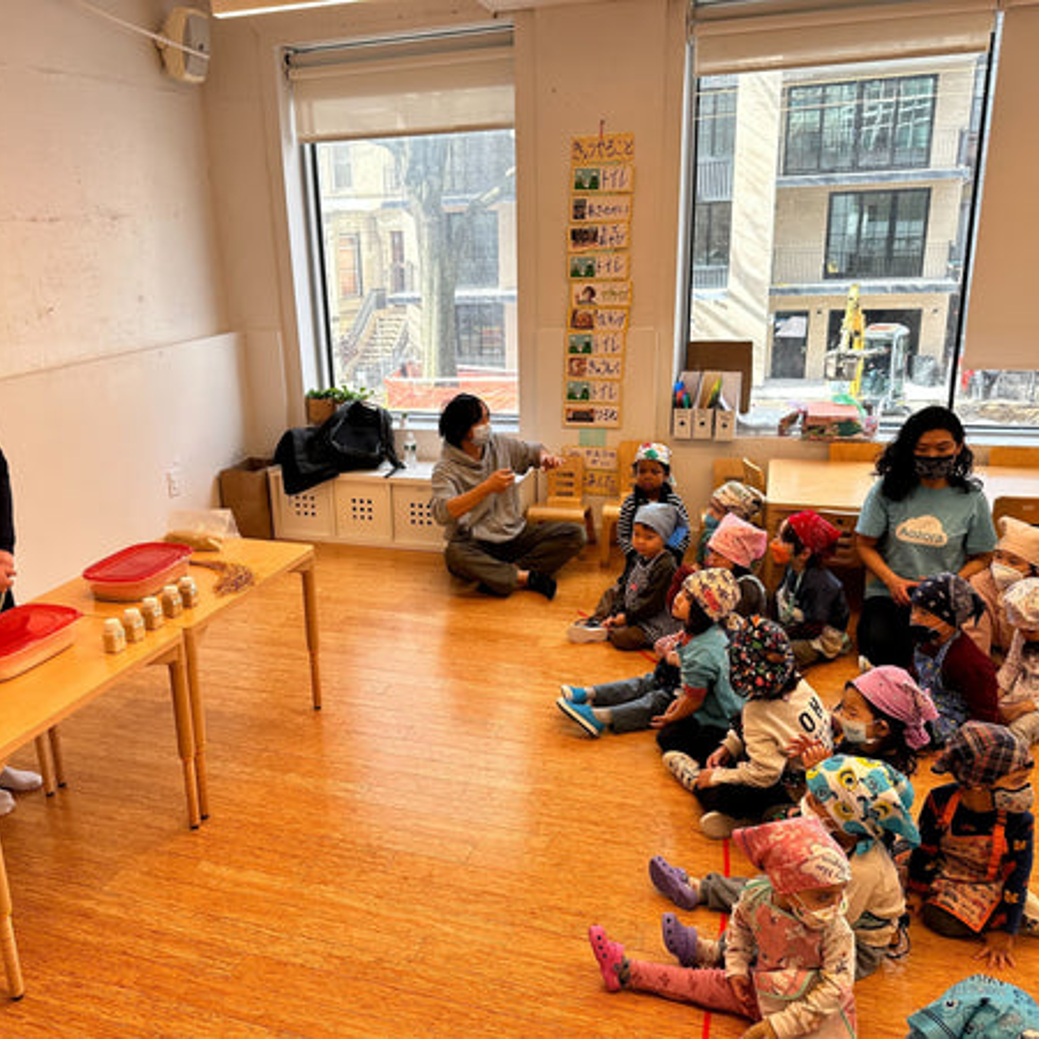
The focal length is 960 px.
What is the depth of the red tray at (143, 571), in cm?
323.6
